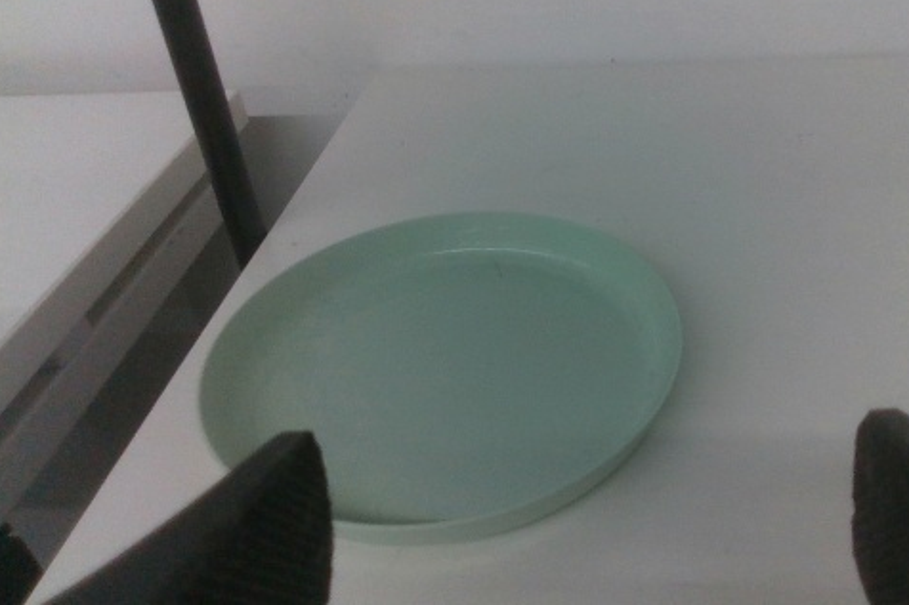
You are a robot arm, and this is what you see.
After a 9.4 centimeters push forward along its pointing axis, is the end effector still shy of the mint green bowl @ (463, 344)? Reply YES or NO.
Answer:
YES
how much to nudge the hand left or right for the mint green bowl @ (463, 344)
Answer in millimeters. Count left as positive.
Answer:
+49
